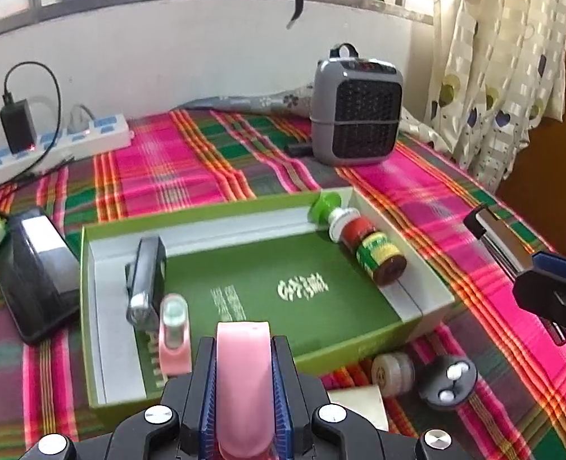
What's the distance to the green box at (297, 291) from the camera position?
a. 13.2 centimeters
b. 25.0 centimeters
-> b
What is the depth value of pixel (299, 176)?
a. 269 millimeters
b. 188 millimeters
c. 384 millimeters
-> c
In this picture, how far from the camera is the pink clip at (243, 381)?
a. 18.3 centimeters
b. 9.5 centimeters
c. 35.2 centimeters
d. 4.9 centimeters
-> b
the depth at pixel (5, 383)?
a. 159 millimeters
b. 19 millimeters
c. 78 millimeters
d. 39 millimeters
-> a
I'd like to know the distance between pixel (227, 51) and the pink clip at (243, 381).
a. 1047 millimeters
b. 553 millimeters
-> b
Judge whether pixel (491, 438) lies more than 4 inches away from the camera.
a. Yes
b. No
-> a
